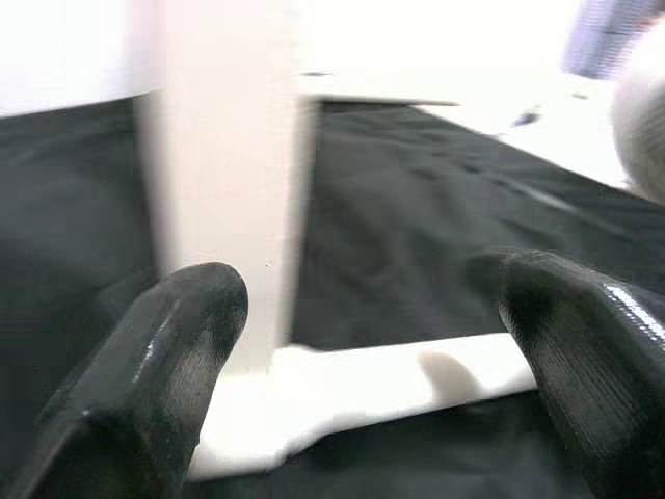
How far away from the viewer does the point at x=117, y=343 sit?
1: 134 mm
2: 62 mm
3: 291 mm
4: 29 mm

2

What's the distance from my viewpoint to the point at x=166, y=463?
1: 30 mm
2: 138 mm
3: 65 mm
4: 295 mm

3

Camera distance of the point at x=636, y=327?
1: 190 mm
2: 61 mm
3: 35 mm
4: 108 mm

2

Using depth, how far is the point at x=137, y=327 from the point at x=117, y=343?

4 mm

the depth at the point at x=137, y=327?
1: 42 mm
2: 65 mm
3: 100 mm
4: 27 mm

2

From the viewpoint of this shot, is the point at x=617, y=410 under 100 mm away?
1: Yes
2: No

1

